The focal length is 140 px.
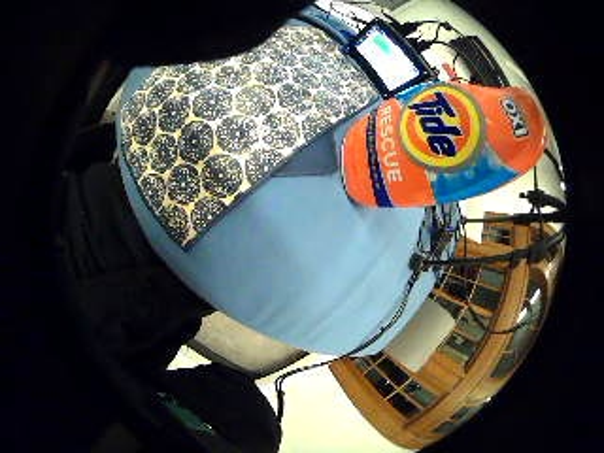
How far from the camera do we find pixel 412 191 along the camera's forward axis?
0.092 metres

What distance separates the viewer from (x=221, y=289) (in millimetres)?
113

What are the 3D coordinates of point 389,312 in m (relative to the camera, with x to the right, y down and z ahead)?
(0.171, 0.195, 0.231)

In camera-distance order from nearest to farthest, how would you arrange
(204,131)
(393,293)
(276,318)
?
(204,131) → (276,318) → (393,293)

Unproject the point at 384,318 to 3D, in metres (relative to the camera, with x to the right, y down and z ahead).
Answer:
(0.157, 0.203, 0.226)

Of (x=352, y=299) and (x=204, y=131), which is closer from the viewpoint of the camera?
(x=204, y=131)

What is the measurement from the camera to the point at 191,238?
0.328 feet

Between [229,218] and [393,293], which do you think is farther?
[393,293]

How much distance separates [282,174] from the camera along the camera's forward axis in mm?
125

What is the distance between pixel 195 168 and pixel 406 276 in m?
0.359

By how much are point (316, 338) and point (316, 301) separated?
0.241ft

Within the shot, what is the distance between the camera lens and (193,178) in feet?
0.310

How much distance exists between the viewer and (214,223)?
10.7cm

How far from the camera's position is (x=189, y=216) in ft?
0.319

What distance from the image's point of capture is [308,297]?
0.483 feet

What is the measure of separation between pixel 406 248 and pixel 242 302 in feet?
0.859

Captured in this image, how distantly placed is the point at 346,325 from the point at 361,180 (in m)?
0.209

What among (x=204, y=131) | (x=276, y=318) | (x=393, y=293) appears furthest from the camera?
(x=393, y=293)

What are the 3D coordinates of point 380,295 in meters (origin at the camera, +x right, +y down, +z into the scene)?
(0.124, 0.130, 0.204)

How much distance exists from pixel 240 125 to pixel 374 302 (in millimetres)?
297

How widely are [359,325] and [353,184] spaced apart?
0.751ft

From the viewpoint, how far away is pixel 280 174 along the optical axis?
12.4 centimetres

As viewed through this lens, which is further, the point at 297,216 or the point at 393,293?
the point at 393,293
